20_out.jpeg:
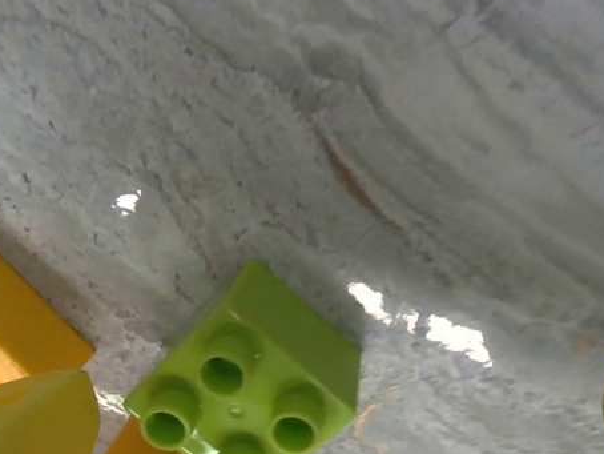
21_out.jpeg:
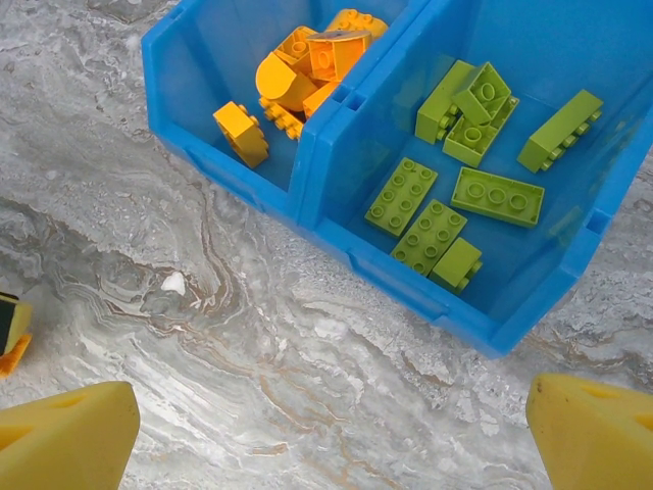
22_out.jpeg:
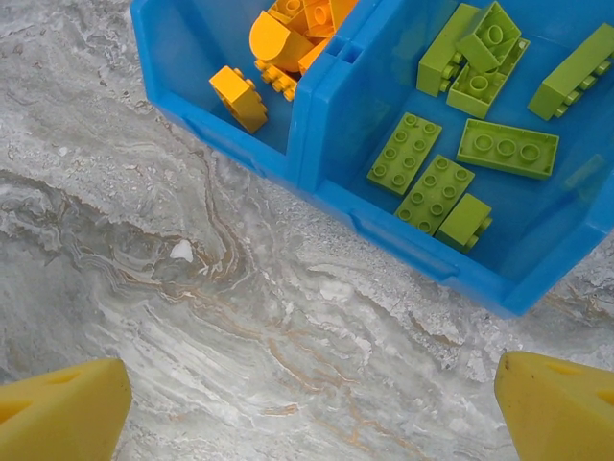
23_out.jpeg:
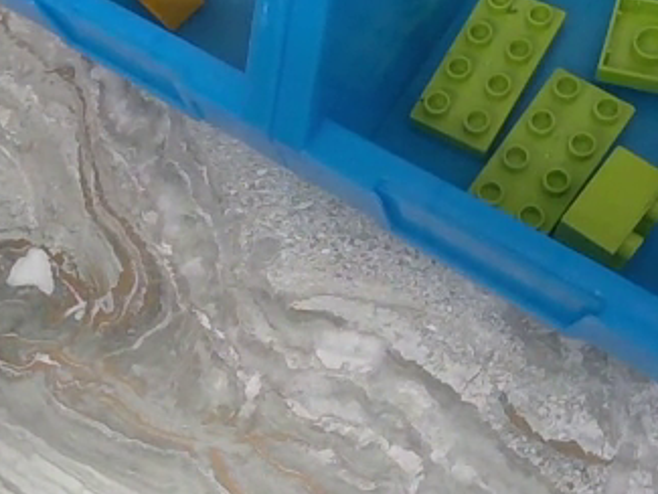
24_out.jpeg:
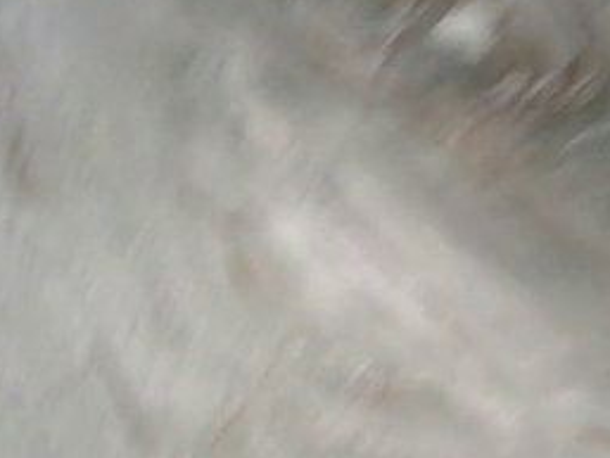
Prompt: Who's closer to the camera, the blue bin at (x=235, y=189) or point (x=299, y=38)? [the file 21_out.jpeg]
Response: blue bin at (x=235, y=189)

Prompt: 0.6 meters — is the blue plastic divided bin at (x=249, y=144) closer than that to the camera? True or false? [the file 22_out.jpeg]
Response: true

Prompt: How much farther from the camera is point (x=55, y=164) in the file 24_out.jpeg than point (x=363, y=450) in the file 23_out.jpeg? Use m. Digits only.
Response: 0.080

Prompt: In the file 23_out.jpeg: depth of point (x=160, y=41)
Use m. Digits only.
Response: 0.272

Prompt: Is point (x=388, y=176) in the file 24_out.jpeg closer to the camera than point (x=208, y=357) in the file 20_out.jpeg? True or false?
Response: false

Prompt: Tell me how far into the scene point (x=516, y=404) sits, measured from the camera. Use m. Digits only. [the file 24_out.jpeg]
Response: 0.276

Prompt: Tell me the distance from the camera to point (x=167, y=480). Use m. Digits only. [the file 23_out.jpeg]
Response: 0.285

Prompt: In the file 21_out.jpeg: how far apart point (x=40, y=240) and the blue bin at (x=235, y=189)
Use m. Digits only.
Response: 0.194

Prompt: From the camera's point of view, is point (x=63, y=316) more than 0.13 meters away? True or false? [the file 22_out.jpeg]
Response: true

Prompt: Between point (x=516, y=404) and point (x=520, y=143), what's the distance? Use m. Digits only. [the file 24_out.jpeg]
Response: 0.086

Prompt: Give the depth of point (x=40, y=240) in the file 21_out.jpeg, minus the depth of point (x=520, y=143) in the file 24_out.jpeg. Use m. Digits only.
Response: 0.055

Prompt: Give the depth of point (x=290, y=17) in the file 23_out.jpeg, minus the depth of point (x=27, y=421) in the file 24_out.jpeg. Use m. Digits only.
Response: -0.108

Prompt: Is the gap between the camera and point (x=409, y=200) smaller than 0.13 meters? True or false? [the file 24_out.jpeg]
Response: false

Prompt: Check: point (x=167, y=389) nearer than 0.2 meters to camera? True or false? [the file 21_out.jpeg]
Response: false

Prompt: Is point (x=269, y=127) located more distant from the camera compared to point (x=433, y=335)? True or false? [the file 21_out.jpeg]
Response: true

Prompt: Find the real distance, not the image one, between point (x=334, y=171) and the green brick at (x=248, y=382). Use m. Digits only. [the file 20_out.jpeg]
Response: 0.041

